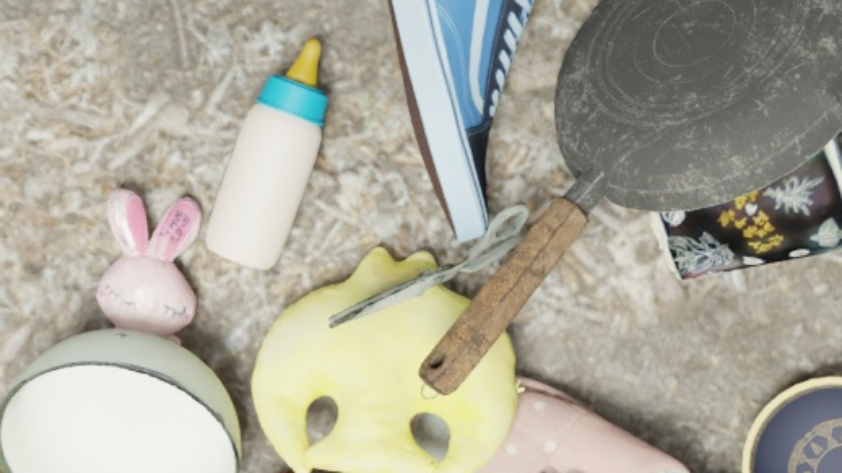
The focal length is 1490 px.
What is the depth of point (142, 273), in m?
0.927
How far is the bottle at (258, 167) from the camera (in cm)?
93.3
